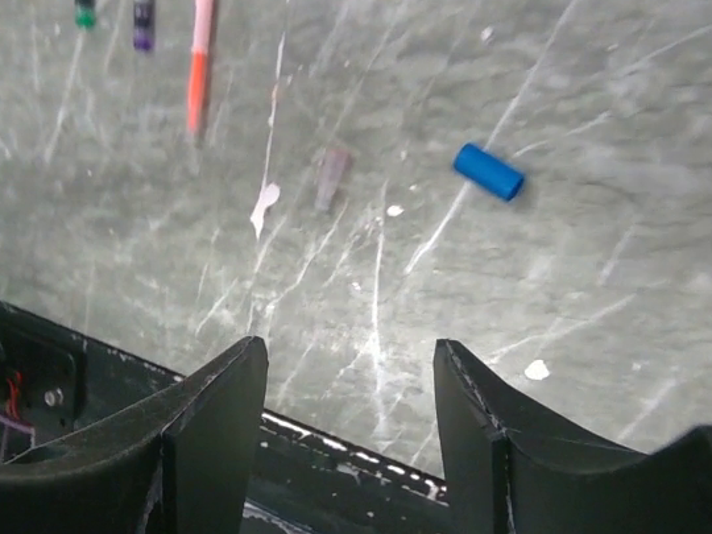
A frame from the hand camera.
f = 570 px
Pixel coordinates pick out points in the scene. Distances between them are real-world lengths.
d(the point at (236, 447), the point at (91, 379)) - 35.3 cm
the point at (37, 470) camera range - 6.1 cm
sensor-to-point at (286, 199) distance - 32.8 cm
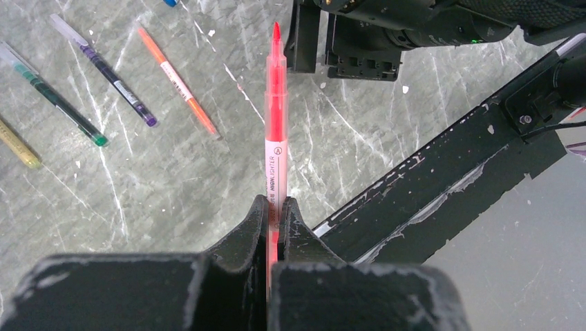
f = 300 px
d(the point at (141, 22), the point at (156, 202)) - 20.2 cm
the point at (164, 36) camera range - 33.3 cm
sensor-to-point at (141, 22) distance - 32.9 cm
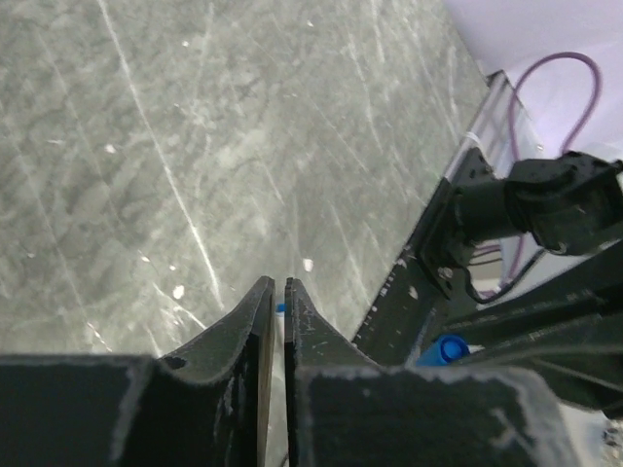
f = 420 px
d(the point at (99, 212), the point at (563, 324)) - 23.8 cm
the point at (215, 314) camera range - 27.0 cm
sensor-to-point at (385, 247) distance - 39.0 cm
